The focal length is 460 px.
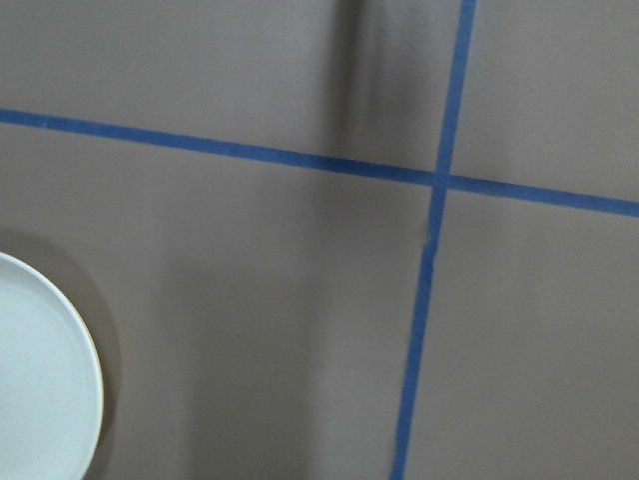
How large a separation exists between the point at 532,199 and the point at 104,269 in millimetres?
309

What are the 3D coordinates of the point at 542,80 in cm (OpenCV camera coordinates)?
(15.3, -10.9, 31.8)

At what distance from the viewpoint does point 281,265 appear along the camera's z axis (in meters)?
0.330

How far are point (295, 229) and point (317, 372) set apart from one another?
0.103 meters

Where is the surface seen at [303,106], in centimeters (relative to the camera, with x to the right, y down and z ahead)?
(-1.3, -9.4, 32.9)

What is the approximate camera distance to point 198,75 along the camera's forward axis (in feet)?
1.094

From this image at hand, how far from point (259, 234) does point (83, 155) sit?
0.468 feet

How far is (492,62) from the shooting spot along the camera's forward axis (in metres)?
0.320

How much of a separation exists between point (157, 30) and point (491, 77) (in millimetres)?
241

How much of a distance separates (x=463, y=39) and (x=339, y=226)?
0.512ft

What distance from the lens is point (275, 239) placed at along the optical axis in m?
0.330

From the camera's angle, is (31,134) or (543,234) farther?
(31,134)

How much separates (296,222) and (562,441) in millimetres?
239

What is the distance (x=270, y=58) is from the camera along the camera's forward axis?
0.330m

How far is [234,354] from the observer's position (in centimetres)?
33.2

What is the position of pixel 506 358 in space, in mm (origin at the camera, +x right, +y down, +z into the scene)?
(129, 83, 320)

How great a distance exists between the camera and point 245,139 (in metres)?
0.331

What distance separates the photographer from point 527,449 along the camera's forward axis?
319 mm

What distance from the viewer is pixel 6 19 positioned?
1.119ft
